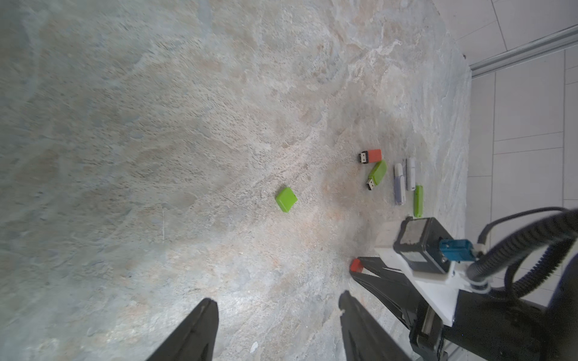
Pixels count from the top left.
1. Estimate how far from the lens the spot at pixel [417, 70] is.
Depth: 0.389 metres.
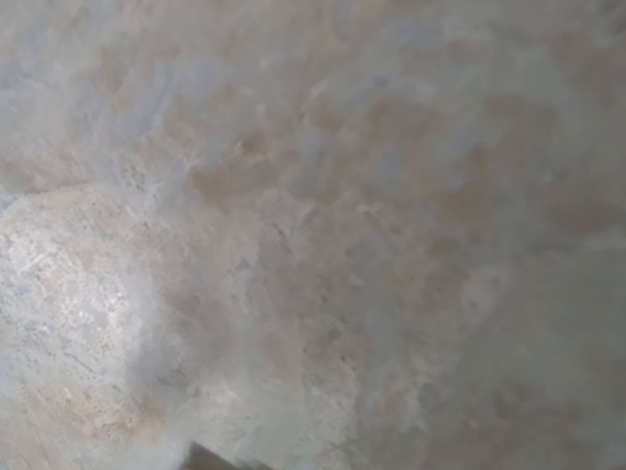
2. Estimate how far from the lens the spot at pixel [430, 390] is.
Depth: 0.106 metres.
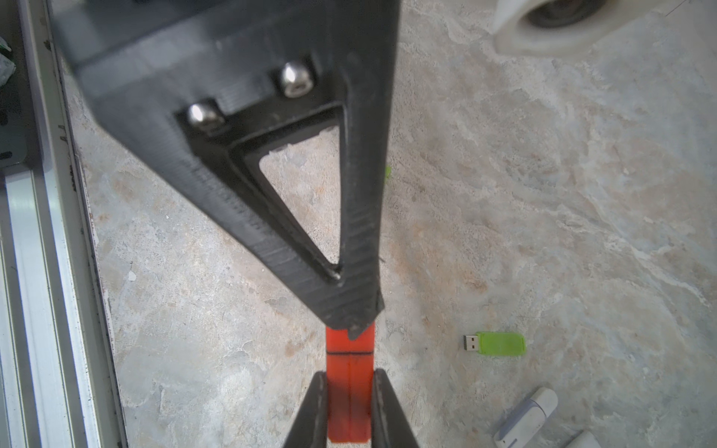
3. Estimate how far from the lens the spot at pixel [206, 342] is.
Depth: 0.214 metres.
